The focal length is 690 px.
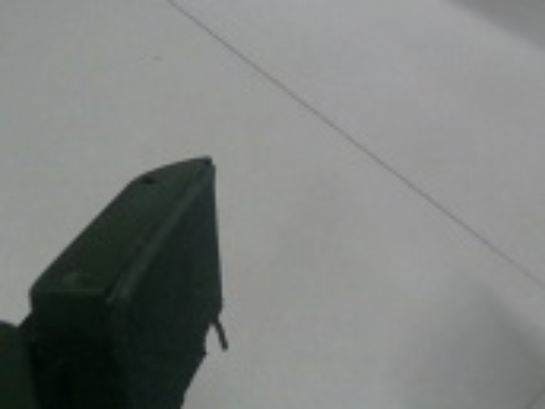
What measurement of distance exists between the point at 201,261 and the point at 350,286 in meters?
0.059

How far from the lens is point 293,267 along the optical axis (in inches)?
6.02

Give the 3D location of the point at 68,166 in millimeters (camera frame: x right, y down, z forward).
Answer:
(-51, -10, 185)

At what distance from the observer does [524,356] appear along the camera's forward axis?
0.130 meters

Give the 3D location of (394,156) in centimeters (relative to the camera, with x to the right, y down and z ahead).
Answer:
(3.0, -1.1, 16.3)

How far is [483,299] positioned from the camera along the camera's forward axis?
0.138 m

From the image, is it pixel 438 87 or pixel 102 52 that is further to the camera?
pixel 102 52

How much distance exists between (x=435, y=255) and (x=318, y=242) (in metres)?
0.026

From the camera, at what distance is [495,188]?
0.152 meters

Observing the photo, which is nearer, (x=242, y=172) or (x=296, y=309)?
(x=296, y=309)

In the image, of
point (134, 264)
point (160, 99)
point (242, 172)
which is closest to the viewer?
point (134, 264)

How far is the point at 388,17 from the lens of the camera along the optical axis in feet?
0.625

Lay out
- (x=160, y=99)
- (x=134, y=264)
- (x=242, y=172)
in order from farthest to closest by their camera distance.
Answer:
(x=160, y=99), (x=242, y=172), (x=134, y=264)

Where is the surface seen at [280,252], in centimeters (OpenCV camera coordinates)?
(0.2, 1.0, 15.6)

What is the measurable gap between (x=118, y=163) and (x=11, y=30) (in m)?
0.072

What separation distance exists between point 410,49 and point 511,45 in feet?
0.089

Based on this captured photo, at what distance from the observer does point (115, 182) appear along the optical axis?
0.587 feet

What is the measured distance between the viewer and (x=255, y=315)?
0.149 metres

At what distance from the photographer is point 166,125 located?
0.609 feet

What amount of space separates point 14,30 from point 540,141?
0.528 ft

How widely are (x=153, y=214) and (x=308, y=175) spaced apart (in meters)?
0.085

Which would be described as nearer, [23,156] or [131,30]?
[23,156]

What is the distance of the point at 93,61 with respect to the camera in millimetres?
206
